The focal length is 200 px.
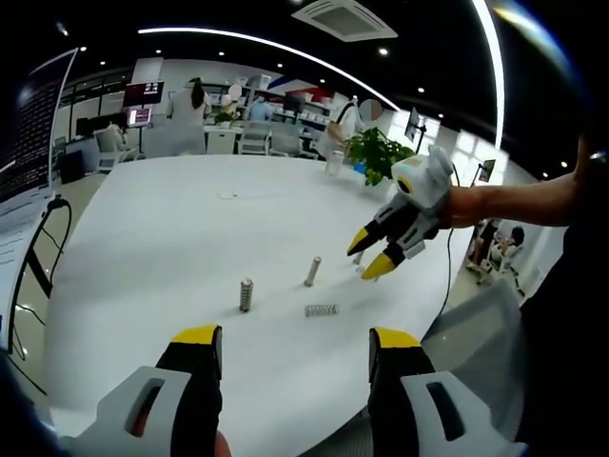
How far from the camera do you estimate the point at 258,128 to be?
273.9 cm

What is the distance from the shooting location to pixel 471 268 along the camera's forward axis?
90.44 inches

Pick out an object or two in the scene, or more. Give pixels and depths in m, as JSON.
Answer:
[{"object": "sprung pin", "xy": [245, 294], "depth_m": 0.245}]

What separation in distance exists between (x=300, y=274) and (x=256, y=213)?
0.23 metres

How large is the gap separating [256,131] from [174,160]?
7.583ft

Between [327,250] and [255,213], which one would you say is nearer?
[327,250]

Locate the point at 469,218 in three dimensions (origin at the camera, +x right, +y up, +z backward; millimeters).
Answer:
(250, 28, -217)

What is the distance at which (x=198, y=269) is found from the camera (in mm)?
306

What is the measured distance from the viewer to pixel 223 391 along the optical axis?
162mm

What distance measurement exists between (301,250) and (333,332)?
0.646 ft

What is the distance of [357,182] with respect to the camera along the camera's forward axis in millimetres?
1143

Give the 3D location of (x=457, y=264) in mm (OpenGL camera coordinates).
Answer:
(568, -97, -559)

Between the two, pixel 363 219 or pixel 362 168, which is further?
pixel 362 168

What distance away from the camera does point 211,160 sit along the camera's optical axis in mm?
898

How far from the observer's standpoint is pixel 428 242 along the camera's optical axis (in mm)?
649

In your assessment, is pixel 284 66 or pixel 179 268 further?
pixel 284 66

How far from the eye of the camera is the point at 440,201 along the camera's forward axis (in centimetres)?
20.9

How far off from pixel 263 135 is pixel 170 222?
2915mm
